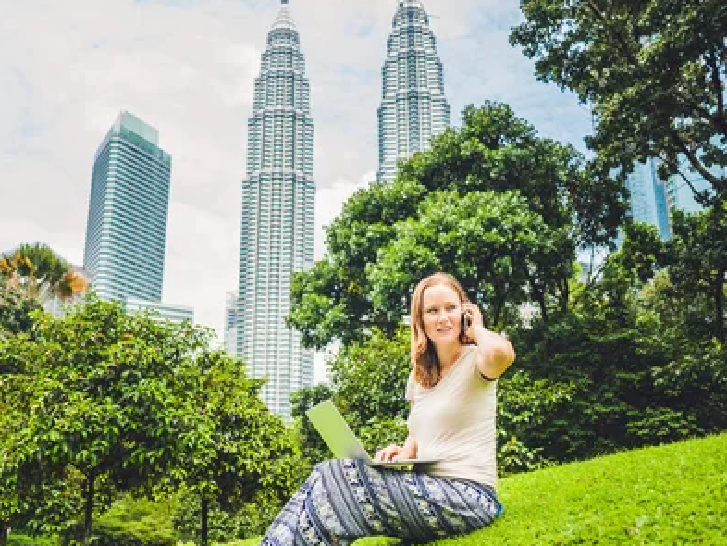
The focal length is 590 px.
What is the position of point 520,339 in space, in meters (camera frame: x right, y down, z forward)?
(4.26, 1.85, 16.68)

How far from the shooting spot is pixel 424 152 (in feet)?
60.7

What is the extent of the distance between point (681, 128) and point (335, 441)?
13.2 m

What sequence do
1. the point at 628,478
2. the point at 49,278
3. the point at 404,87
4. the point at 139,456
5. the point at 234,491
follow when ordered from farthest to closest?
the point at 404,87
the point at 49,278
the point at 234,491
the point at 139,456
the point at 628,478

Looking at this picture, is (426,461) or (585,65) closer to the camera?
(426,461)

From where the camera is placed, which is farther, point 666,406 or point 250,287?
point 250,287

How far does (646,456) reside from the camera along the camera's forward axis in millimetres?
6355

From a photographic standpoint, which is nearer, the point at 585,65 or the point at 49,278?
the point at 585,65

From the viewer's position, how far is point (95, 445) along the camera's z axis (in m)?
7.67

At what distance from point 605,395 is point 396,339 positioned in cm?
499

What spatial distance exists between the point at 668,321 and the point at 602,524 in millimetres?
16483

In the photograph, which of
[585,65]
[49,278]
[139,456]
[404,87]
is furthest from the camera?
[404,87]

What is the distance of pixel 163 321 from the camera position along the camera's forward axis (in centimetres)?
996

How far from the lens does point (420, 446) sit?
391cm

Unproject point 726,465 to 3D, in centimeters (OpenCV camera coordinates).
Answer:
(263, 141, 454)

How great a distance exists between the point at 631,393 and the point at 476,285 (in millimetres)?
4578

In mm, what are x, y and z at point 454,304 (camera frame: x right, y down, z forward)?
(593, 215, 4018)

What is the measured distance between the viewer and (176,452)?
26.8 ft

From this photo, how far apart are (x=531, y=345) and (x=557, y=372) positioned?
1.41 meters

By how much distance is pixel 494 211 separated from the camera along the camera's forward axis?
14.1 metres

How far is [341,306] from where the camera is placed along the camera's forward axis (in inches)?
701

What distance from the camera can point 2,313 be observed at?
23286 millimetres

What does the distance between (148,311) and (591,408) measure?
10.1m
